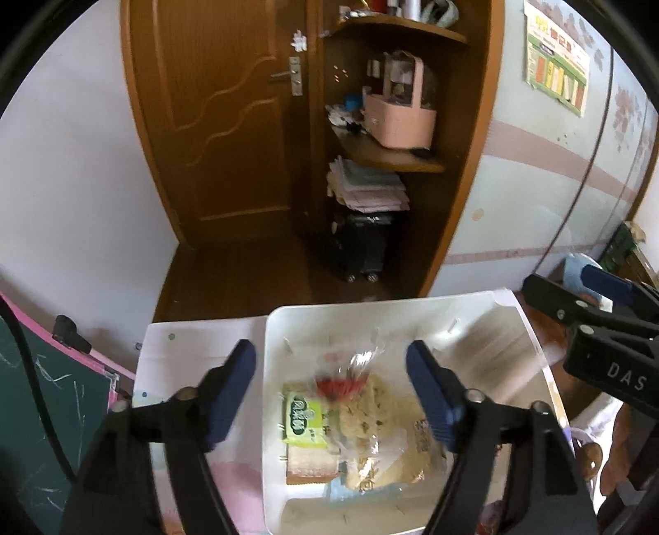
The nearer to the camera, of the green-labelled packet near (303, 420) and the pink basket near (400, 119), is the green-labelled packet.
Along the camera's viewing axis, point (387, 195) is 94.9cm out.
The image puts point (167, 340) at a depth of 32.7cm.
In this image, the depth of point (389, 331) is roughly 31.5cm.
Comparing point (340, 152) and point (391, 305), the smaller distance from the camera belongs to point (391, 305).
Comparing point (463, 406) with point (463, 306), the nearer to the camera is point (463, 406).
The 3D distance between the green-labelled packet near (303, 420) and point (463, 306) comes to 23.6cm.
